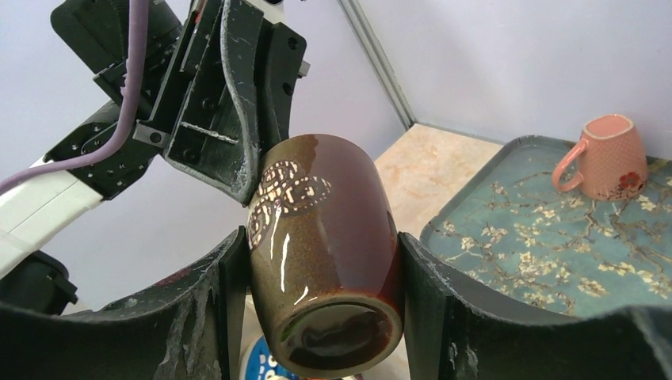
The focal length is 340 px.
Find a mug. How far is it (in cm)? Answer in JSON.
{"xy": [327, 289], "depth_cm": 9.9}
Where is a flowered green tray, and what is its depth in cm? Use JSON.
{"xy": [570, 251], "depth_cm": 46.8}
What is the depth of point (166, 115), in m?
0.186
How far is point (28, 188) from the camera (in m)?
0.282
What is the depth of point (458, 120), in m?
0.792
